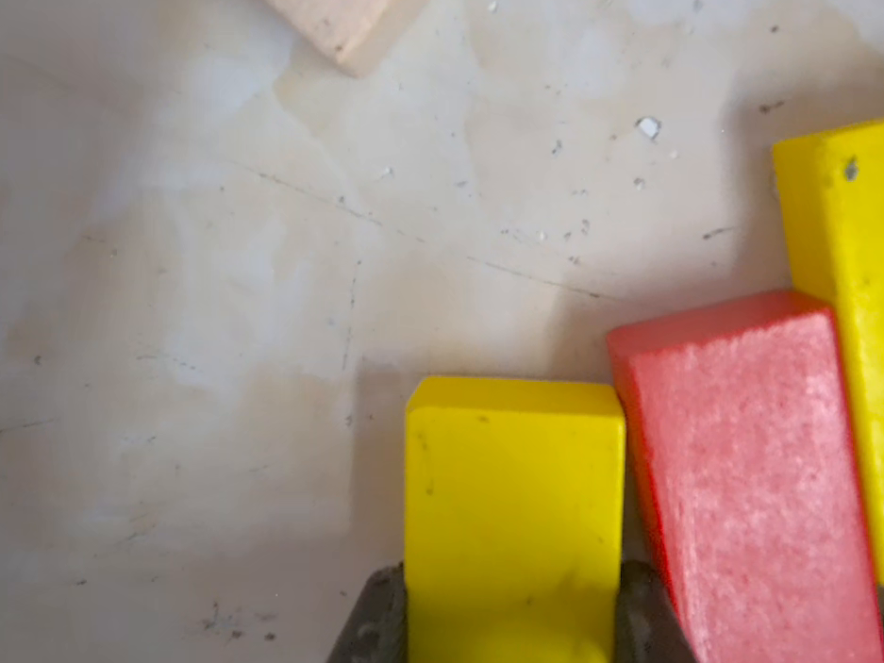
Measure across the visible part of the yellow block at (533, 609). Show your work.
True size: about 2.8 cm
Opposite edges: (407, 606), (614, 611)
Size in the image = sqrt((614 - 407)^2 + (611 - 606)^2) = 207 px
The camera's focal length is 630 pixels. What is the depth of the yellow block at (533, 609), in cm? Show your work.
Distance from the camera = focal length * true size / size in the image = 630 * 2.8 / 207 = 8.5 cm
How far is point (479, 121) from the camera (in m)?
0.10
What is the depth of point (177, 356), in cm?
9.8
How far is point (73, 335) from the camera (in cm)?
9.7
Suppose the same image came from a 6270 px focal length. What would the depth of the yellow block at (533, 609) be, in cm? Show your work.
Distance from the camera = focal length * true size / size in the image = 6270 * 2.8 / 207 = 84.8 cm
